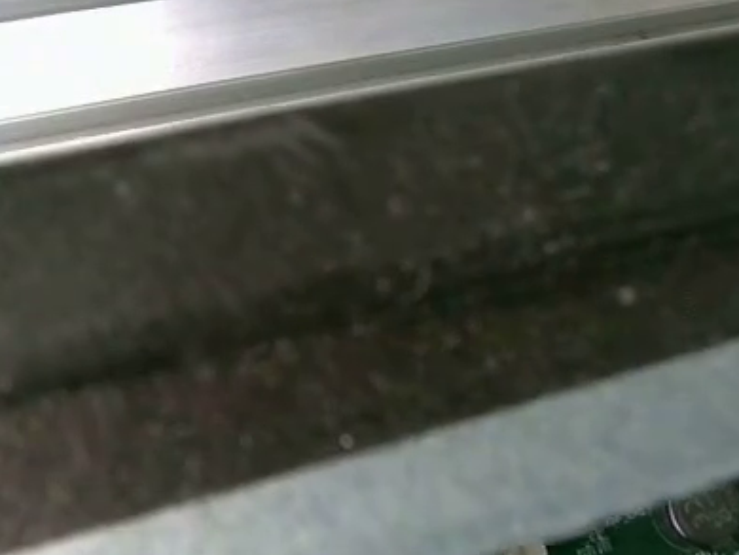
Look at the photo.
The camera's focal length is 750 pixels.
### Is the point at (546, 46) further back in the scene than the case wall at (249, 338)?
Yep.

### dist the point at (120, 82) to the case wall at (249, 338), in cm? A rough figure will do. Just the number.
20

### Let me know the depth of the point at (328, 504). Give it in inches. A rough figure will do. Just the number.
1

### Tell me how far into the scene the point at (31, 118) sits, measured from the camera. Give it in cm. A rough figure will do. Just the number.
20

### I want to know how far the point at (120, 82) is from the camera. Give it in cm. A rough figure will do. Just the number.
21

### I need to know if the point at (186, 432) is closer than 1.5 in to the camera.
Yep.

